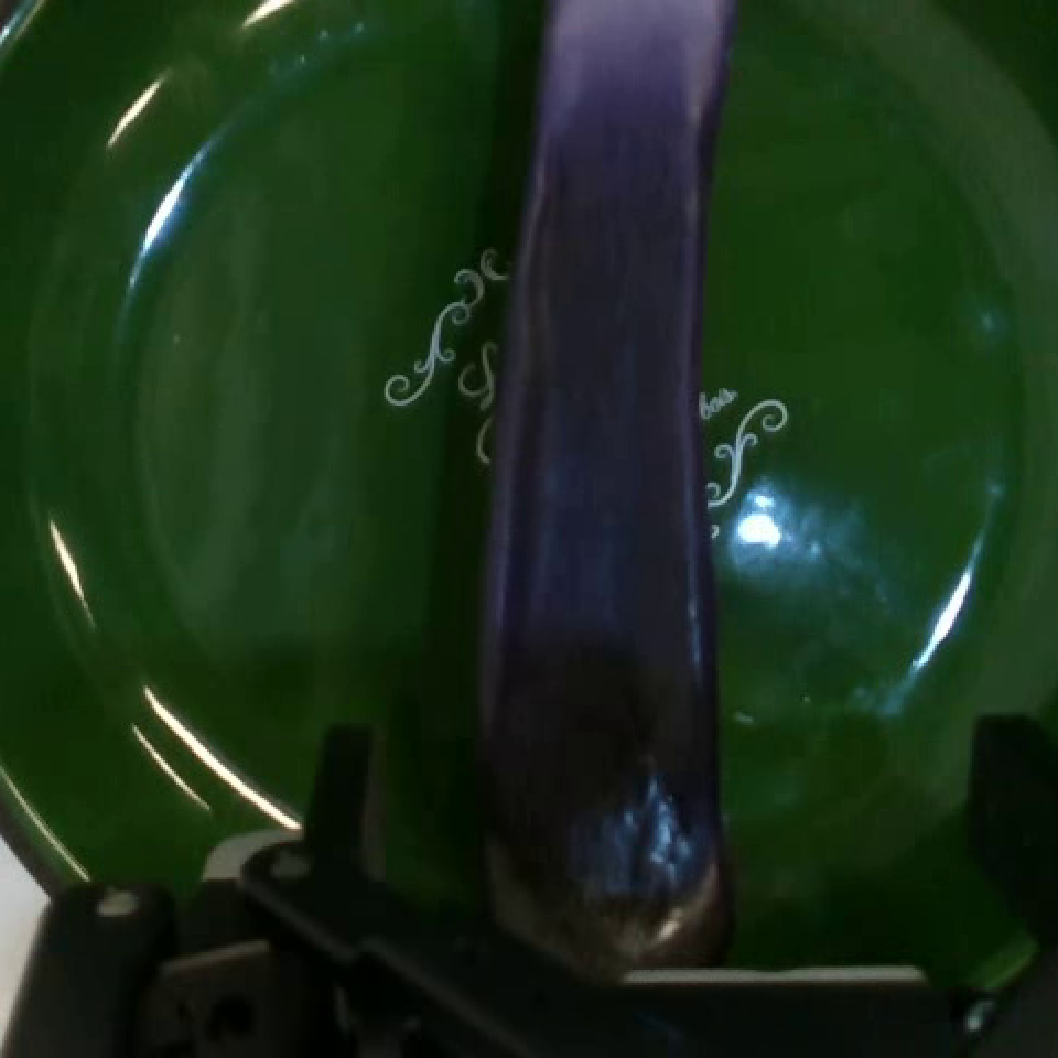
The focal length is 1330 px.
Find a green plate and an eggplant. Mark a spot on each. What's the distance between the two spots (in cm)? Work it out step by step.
Green plate: pixel (188, 358), depth ≈ 24.0 cm
Eggplant: pixel (600, 726), depth ≈ 19.6 cm
Gap in the image plane ≈ 9.1 cm
Depth gap = 24.0 − 19.6 = 4.4 cm
Distance = √(gap in the image plane² + depth gap²) = √(9.1² + 4.4²) = 10.1 cm
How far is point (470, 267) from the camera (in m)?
0.238
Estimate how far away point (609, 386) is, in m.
0.201
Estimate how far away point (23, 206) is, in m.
0.229
